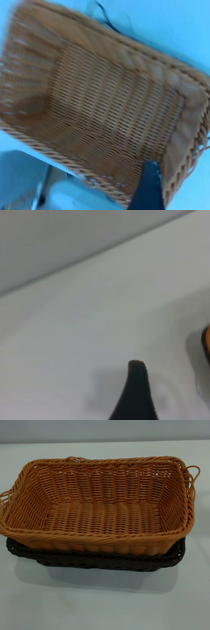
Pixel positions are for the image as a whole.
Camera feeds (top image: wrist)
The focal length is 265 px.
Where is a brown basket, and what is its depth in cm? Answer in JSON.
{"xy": [107, 105], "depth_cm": 45.5}
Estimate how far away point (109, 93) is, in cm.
45.1
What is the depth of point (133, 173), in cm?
42.1
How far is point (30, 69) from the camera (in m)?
0.44
